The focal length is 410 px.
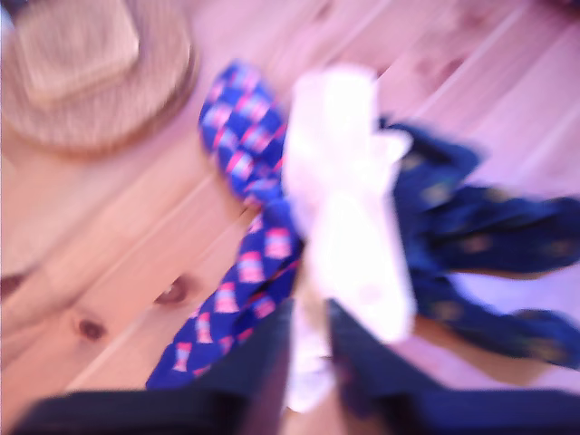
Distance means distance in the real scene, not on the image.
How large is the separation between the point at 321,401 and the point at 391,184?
160 mm

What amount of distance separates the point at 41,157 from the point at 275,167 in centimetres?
22.1

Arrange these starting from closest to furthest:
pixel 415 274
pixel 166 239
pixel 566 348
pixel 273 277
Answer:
pixel 566 348 < pixel 415 274 < pixel 273 277 < pixel 166 239

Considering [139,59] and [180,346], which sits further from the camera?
[139,59]

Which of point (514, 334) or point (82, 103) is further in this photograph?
point (82, 103)

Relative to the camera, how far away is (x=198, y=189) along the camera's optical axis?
1.142ft

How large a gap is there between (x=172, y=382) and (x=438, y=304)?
186 millimetres

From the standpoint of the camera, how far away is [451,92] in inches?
13.74

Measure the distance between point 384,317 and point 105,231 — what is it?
24.6cm

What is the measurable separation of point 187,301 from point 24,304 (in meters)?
0.137

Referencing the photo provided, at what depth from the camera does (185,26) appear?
0.365 m

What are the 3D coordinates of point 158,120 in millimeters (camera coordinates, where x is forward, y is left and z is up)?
(360, 121, 89)

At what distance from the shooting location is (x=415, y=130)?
306 mm

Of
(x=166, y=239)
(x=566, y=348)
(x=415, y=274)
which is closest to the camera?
(x=566, y=348)

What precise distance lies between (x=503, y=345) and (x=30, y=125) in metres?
0.396

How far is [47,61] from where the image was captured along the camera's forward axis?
34.4 cm

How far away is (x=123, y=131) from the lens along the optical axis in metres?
0.345

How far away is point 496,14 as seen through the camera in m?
0.367

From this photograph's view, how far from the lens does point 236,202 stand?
1.118 feet

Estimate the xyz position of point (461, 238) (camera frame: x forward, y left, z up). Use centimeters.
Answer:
(29.1, -11.7, -1.1)

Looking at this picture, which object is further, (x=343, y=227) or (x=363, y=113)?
(x=363, y=113)

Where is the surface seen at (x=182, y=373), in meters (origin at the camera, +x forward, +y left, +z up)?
(0.279, 0.077, -0.103)

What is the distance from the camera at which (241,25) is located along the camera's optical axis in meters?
0.394
